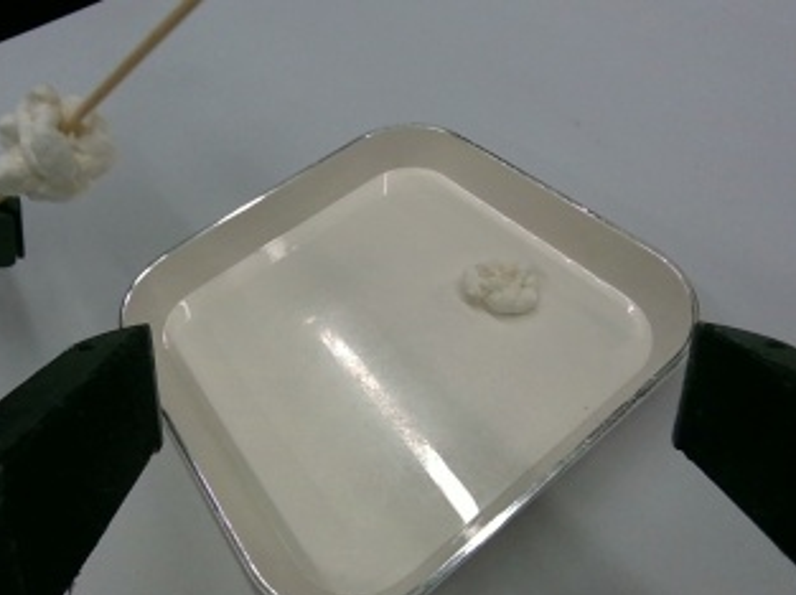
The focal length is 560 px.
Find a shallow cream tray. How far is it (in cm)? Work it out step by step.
Location: (382, 413)
Opposite edges: (201, 482), (614, 228)
Span in pixels = √((614 − 201)² + (482 − 228)²) = 485 px
Physical span ≈ 15.2 cm
Depth = focal length × physical span / span in pixels = 560 × 15.2 / 485 = 17.6 cm
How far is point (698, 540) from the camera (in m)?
0.138
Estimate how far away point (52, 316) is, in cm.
22.7
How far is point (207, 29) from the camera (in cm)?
37.8
